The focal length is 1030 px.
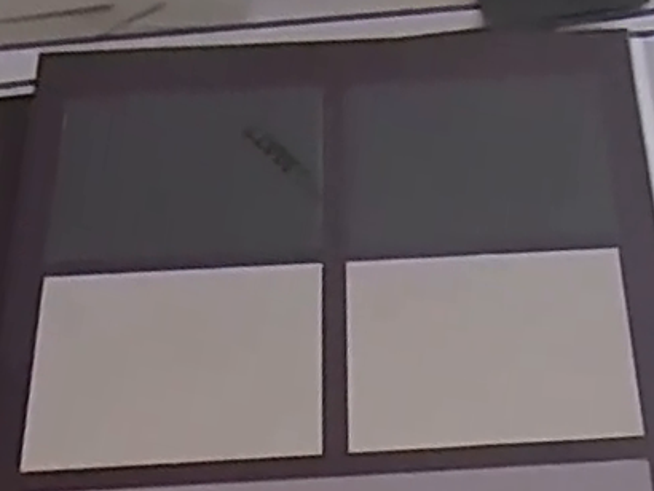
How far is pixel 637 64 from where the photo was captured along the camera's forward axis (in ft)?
1.485

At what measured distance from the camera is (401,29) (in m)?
0.490

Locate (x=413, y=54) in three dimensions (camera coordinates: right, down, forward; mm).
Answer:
(40, -87, 474)

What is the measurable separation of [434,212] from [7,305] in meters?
0.171

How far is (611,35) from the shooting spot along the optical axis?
18.32 inches

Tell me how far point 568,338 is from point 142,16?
0.263 meters

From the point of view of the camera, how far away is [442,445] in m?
0.378

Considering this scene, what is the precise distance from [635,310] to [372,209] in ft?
0.375

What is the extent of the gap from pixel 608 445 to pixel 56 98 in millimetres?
277

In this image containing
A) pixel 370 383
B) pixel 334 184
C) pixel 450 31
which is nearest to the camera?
pixel 370 383

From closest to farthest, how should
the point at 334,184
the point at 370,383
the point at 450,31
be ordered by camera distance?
the point at 370,383
the point at 334,184
the point at 450,31

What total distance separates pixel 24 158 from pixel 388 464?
0.663 feet

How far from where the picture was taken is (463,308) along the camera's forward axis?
401 millimetres

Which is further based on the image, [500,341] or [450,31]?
[450,31]

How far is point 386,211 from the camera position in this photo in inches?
16.66

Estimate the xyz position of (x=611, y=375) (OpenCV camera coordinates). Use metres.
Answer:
(0.108, 0.049, 0.379)

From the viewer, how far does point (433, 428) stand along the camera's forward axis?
0.380 metres

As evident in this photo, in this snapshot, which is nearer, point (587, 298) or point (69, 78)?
point (587, 298)

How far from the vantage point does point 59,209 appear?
0.442 meters

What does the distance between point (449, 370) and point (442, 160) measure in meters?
0.095

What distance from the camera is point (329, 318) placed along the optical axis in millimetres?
404

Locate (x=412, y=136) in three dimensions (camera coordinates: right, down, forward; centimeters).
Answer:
(3.7, -4.6, 44.1)

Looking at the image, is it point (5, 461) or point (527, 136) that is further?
point (527, 136)
